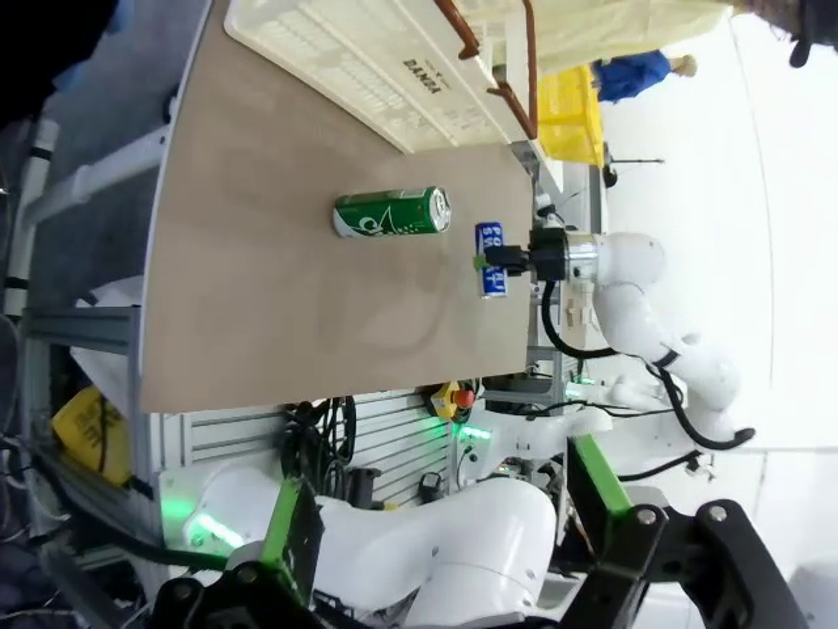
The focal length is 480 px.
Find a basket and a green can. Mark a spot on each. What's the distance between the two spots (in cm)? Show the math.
Basket: at (379, 67), depth ≈ 45.3 cm
Green can: at (392, 212), depth ≈ 51.4 cm
Difference in the image plane ≈ 15.0 cm
Depth difference = 51.4 − 45.3 = 6.1 cm
Total distance = √(difference in the image plane² + depth difference²) = √(15.0² + 6.1²) = 16.2 cm
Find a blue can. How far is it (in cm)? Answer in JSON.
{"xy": [492, 283], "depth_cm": 83.1}
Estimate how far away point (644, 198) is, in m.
4.406
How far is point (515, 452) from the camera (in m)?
1.201
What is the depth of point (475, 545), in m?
0.412
